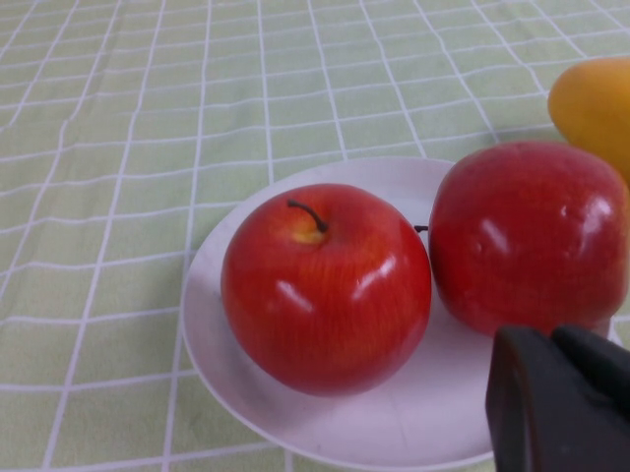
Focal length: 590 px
(1) How about one of the apples, does it exceed 190 mm across? True or false?
Solution: false
